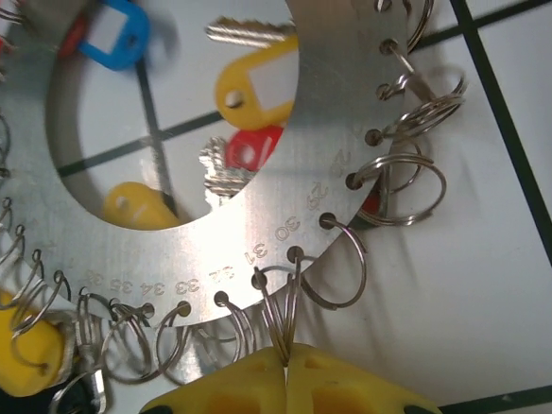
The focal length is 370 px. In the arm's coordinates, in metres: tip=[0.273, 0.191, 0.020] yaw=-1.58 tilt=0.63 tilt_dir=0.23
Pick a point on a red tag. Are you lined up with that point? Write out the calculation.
Red tag: at (250, 148)
Going straight down, the gripper lands at: (294, 359)
Error right in the image ≈ -0.012 m
Error up in the image ≈ 0.062 m
Image right, in the arm's axes = (cos(yaw), sin(yaw)) = (cos(-1.58), sin(-1.58)) = (-0.009, -1.000)
Image up, in the arm's axes = (-sin(yaw), cos(yaw)) = (1.000, -0.009)
Move = error right × image right + error up × image up = -0.012 × (-0.009, -1.000) + 0.062 × (1.000, -0.009) = (0.062, 0.011) m
New position = tip + move = (0.273, 0.191) + (0.062, 0.011) = (0.335, 0.202) m
Distance to move = √(0.062² + 0.011²) = 0.063 m
Lined up (within 0.02 m)? 0.063 ≥ 0.02, so no
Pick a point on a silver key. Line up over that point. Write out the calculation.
Silver key: at (252, 33)
Going straight down, the gripper lands at: (294, 359)
Error right in the image ≈ -0.010 m
Error up in the image ≈ 0.100 m
Image right, in the arm's axes = (cos(yaw), sin(yaw)) = (cos(-1.58), sin(-1.58)) = (-0.009, -1.000)
Image up, in the arm's axes = (-sin(yaw), cos(yaw)) = (1.000, -0.009)
Move = error right × image right + error up × image up = -0.010 × (-0.009, -1.000) + 0.100 × (1.000, -0.009) = (0.100, 0.009) m
New position = tip + move = (0.273, 0.191) + (0.100, 0.009) = (0.373, 0.200) m
Distance to move = √(0.100² + 0.009²) = 0.100 m
Lined up before moving (within 0.02 m)? 0.100 ≥ 0.02, so no
